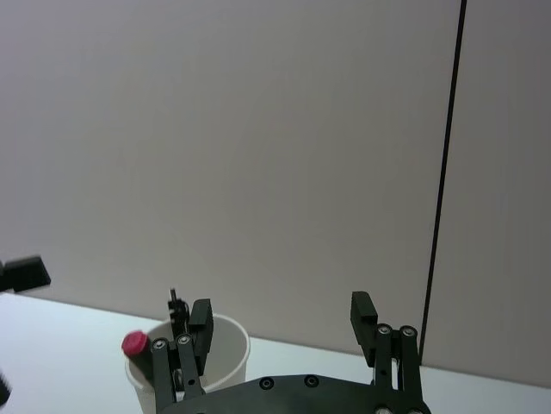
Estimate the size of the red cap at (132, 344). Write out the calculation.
Real size ~ 1.5 cm
Edges: (122, 349), (147, 337)
Size in the image = sqrt((147 - 122)**2 + (349 - 337)**2) = 28 px
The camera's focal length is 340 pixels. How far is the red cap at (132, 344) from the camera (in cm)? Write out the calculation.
Depth = focal length * real size / size in the image = 340 * 1.5 / 28 = 18.2 cm
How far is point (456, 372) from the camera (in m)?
0.357
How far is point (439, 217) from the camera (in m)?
0.315
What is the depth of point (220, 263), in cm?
41.3
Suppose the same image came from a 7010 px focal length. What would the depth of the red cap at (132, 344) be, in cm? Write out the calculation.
Depth = focal length * real size / size in the image = 7010 * 1.5 / 28 = 375.5 cm
